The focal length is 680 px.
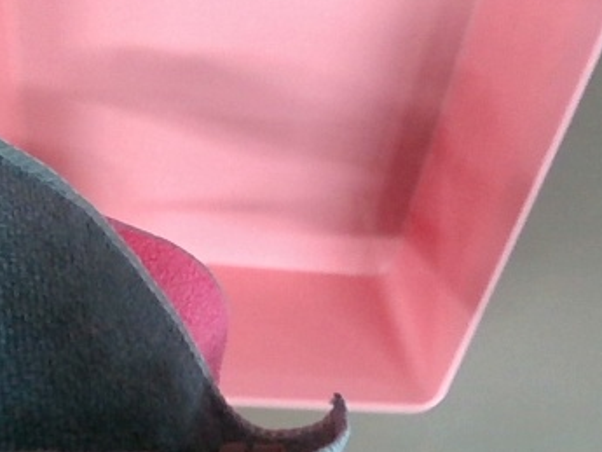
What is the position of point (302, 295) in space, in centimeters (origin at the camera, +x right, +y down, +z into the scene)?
(0.1, 4.2, 40.8)

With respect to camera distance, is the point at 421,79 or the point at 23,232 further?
the point at 421,79

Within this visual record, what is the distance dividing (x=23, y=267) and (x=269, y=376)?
21.4 cm

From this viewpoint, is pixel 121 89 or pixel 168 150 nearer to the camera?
pixel 121 89

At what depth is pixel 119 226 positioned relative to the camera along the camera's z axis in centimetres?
20.8

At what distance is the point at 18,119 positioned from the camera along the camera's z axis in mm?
343

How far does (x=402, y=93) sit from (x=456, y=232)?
0.079 metres

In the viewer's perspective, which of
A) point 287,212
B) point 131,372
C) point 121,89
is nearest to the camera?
point 131,372

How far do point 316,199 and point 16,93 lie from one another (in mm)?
169

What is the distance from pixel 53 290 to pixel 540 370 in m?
0.428

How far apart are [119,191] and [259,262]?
0.096 meters

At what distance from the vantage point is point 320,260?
42.2 cm

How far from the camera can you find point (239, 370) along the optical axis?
1.169ft

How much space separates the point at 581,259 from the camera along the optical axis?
441mm

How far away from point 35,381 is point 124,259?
36mm

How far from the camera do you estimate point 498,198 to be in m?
0.306

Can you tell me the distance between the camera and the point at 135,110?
34.9 centimetres

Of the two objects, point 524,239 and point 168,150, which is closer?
point 168,150

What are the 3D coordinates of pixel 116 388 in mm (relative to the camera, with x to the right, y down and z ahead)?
(-44, 39, 160)

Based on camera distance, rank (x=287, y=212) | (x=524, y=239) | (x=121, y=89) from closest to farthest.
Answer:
1. (x=121, y=89)
2. (x=287, y=212)
3. (x=524, y=239)

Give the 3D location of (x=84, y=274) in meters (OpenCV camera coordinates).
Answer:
(-0.053, 0.012, 0.165)

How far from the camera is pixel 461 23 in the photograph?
1.113ft

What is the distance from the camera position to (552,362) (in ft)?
1.640
